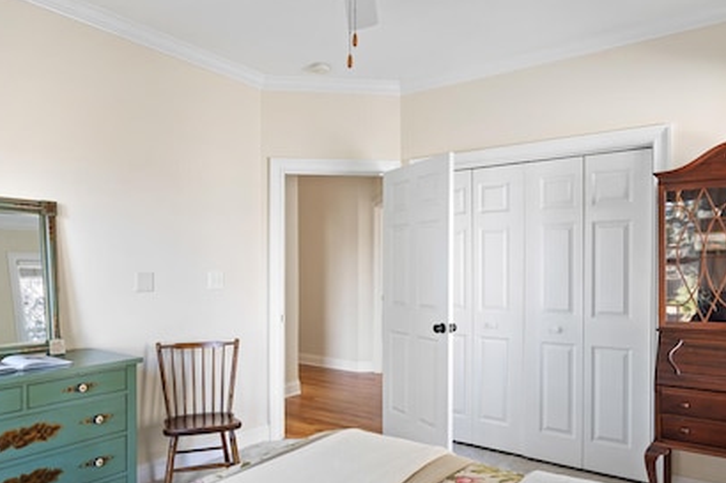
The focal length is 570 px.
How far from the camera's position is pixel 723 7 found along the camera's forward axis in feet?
10.0

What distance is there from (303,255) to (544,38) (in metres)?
4.39

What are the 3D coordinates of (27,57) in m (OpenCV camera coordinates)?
(-1.61, -0.88, 2.73)

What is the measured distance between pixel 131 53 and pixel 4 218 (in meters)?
1.19

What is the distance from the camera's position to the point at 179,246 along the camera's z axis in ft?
11.2

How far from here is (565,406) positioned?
3.48 meters

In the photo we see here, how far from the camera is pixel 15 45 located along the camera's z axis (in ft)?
8.82

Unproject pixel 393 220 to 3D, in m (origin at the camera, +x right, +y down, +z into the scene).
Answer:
(0.21, -0.14, 3.95)

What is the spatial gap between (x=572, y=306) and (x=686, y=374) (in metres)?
0.85

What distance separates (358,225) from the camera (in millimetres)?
6756

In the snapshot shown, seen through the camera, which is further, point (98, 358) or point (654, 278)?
point (654, 278)

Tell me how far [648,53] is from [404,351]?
2.26m

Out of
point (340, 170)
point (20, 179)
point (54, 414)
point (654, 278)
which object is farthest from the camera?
point (340, 170)

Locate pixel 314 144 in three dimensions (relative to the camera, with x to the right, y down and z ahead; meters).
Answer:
(-0.35, -0.68, 4.07)

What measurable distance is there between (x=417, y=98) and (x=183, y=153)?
66.9 inches

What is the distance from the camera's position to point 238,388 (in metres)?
3.77

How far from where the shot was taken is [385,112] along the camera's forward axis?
13.8 feet

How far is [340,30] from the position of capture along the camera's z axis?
326 cm

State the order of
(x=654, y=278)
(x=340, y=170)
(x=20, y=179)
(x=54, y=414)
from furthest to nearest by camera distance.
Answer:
1. (x=340, y=170)
2. (x=654, y=278)
3. (x=20, y=179)
4. (x=54, y=414)

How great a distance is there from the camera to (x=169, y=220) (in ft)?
11.0

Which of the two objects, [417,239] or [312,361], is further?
[312,361]

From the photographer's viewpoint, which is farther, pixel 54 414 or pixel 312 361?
pixel 312 361

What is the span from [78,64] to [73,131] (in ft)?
1.17
